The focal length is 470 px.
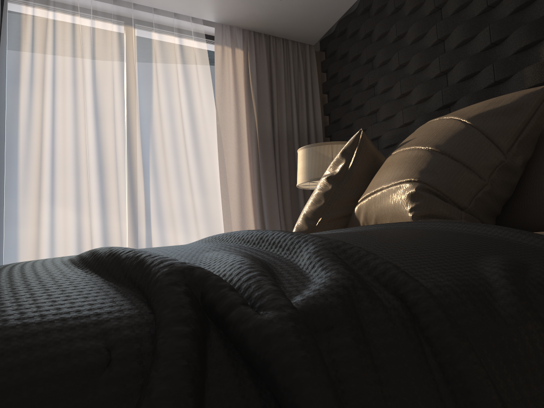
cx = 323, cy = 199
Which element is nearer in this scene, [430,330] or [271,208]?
[430,330]

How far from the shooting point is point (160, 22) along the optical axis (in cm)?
360

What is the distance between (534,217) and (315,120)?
124 inches

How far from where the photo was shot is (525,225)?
127 cm

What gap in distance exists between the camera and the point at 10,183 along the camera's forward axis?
2937 millimetres

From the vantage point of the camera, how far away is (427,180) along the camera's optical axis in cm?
118

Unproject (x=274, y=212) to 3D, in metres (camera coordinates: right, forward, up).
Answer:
(-0.40, 3.84, -0.11)

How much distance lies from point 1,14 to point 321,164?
246 centimetres

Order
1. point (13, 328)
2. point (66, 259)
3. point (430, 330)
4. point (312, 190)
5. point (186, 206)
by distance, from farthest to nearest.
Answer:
1. point (312, 190)
2. point (186, 206)
3. point (66, 259)
4. point (430, 330)
5. point (13, 328)

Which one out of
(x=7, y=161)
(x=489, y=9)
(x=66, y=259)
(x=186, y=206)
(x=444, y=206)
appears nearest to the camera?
(x=66, y=259)

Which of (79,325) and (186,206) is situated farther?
(186,206)

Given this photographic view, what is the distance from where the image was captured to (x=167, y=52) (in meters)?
3.59

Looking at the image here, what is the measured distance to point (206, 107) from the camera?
147 inches

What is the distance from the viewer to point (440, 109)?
276 centimetres

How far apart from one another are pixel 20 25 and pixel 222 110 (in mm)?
1425

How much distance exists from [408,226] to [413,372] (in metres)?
0.45

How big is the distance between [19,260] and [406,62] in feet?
9.00

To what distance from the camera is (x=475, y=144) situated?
1214 mm

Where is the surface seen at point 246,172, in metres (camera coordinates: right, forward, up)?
(-0.62, 3.76, 0.22)

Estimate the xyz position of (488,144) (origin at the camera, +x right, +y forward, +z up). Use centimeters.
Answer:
(43, 121, 14)

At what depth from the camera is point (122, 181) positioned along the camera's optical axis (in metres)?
3.35

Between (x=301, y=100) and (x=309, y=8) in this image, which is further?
(x=301, y=100)

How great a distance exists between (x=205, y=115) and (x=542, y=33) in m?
2.52
